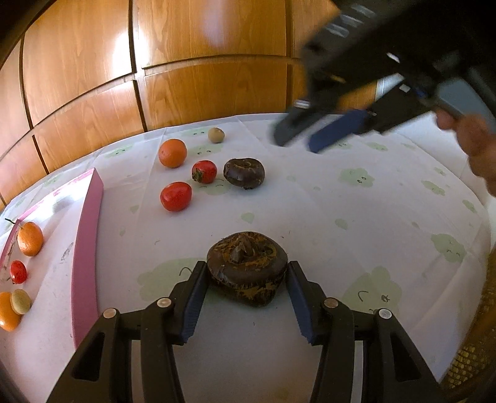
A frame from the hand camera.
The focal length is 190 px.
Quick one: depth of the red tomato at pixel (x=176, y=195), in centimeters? 15.8
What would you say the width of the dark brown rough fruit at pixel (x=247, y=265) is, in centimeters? 4.5
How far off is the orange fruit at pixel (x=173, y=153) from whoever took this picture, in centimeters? 21.8
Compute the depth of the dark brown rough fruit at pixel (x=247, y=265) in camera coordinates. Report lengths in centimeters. 10.0
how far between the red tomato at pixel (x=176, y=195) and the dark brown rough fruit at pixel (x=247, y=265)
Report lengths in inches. 3.8
